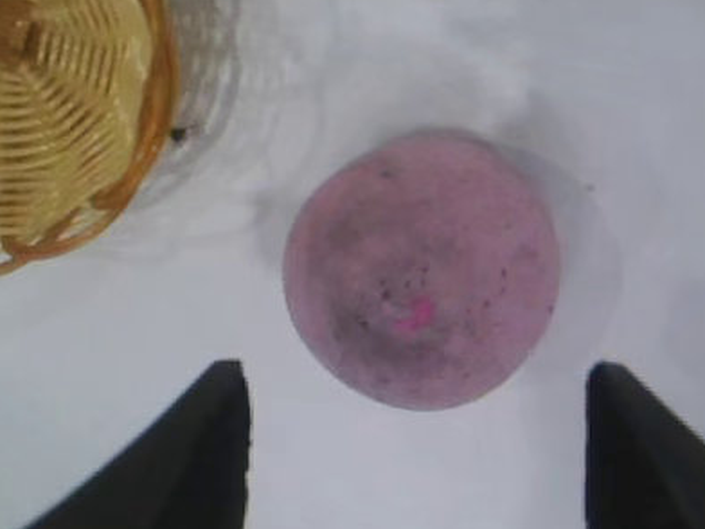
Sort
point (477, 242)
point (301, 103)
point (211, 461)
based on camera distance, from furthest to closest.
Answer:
1. point (301, 103)
2. point (477, 242)
3. point (211, 461)

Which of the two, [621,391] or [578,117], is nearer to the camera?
[621,391]

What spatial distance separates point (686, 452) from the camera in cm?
9.6

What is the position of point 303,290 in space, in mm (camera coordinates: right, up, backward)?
(-11, -5, -200)

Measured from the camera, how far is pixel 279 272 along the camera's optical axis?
0.243 m

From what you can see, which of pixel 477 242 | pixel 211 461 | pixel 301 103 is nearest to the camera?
pixel 211 461

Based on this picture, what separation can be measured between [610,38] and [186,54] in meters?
0.104

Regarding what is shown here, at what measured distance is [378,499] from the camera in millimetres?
254

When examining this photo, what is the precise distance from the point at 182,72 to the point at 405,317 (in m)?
0.093

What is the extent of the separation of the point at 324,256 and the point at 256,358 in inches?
2.61

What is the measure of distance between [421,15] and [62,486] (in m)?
0.168

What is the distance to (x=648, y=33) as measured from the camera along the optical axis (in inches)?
8.08

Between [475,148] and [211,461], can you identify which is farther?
[475,148]

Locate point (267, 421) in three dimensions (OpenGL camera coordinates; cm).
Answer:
(-2.3, -4.2, -25.5)

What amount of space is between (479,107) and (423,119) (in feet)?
0.046

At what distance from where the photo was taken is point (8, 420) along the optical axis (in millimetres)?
275

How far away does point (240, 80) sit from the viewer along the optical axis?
231mm

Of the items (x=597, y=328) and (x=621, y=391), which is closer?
(x=621, y=391)

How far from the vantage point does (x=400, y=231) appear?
18.6cm

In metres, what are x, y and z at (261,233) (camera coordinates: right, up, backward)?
(-0.023, 0.008, -0.241)

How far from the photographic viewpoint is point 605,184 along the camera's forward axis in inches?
8.52

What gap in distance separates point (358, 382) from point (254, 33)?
0.296ft

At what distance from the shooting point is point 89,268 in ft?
0.839
